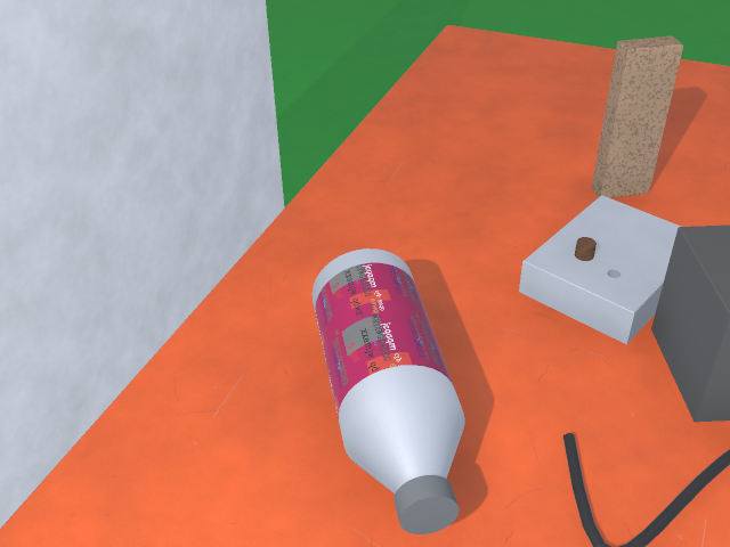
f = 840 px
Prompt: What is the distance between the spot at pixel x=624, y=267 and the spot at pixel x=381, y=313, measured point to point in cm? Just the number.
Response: 19.4

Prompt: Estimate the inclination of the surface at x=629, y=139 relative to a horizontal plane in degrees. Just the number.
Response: 90

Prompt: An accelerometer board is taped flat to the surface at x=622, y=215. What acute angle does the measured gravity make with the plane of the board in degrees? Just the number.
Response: 90

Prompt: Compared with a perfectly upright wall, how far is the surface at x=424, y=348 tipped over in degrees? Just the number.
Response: 55

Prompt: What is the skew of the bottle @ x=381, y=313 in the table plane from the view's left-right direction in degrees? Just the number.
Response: 79

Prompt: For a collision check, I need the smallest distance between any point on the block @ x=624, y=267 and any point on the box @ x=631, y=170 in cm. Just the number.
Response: 3.6

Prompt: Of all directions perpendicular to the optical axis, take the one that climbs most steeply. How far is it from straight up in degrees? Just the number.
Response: 39

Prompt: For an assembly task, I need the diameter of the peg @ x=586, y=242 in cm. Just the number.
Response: 1.3

